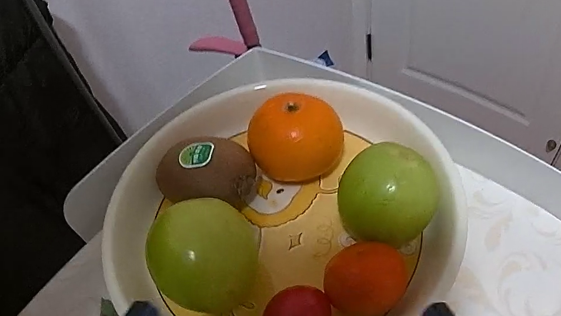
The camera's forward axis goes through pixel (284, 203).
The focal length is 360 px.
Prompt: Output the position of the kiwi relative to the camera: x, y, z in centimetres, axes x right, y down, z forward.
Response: (-4.4, -2.2, 19.1)

